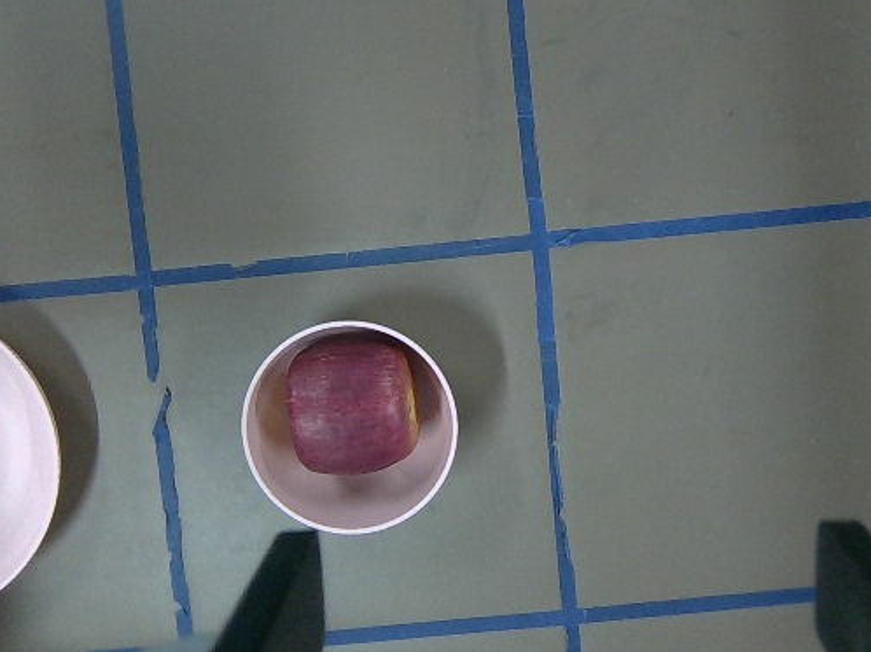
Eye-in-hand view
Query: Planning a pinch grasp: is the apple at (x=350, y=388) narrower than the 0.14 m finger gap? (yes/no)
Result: yes
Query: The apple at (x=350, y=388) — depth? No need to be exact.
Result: I'd say 0.45 m.
